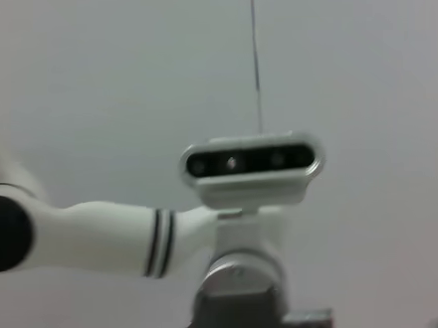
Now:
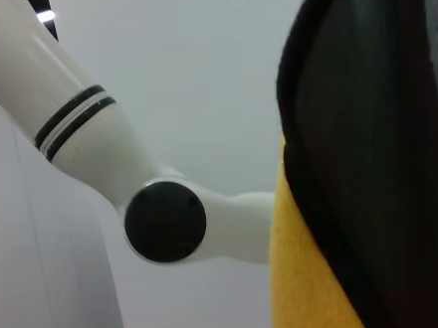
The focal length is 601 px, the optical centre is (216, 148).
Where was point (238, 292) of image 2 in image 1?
[83, 286]
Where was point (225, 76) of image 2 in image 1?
[112, 72]
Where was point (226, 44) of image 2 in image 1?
[119, 41]
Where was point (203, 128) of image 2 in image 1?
[80, 119]
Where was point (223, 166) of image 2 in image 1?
[93, 161]
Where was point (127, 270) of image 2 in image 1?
out of view
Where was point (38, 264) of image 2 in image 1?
out of view
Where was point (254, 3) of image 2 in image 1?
[154, 7]
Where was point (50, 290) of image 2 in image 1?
out of view
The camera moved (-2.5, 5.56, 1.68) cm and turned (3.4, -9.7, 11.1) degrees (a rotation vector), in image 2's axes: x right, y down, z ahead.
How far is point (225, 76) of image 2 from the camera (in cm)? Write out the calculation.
Match in image 1: (112, 72)
Lens distortion: small
With the camera's turn undone = (112, 72) rotated by (-3.4, 9.7, -11.1) degrees = (205, 120)
Parallax in y = 120 - 76 = 44 px
Pixels from centre = 120 - 148 = -28 px
Depth = (focal length * move down - pixels from centre * move ahead) / parallax = (601 * 5.56 - (-28) * 1.68) / 44 = (3341.56 - (-47.04)) / 44 = 3388.6 / 44 = 77.0 cm
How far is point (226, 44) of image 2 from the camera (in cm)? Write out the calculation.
Match in image 1: (119, 41)
Lens distortion: small
With the camera's turn undone = (119, 41) rotated by (-3.4, 9.7, -11.1) degrees = (206, 89)
Parallax in y = 89 - 44 = 45 px
Pixels from centre = 89 - 148 = -59 px
Depth = (focal length * move down - pixels from centre * move ahead) / parallax = (601 * 5.56 - (-59) * 1.68) / 45 = (3341.56 - (-99.12)) / 45 = 3440.68 / 45 = 76.5 cm
